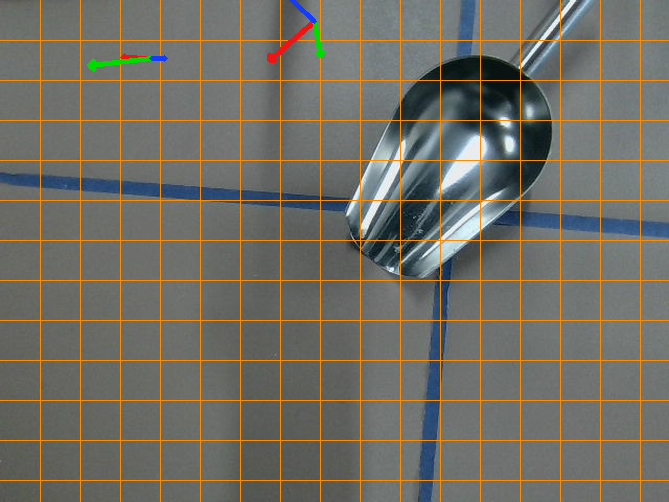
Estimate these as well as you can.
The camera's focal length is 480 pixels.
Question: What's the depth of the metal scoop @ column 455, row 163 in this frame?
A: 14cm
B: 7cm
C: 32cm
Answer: C

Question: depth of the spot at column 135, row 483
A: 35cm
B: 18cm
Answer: A

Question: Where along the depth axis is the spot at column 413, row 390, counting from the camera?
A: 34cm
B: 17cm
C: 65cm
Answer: A

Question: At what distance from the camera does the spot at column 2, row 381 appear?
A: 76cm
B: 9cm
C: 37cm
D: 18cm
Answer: C

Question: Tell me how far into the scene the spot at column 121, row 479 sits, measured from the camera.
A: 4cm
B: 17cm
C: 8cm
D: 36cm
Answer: D

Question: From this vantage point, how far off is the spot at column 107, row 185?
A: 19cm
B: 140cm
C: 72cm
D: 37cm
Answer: D

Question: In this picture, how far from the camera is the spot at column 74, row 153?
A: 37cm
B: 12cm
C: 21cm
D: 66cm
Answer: A

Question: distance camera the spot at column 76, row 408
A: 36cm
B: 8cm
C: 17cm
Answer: A

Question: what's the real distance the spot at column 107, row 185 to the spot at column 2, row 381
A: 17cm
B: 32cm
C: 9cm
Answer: A

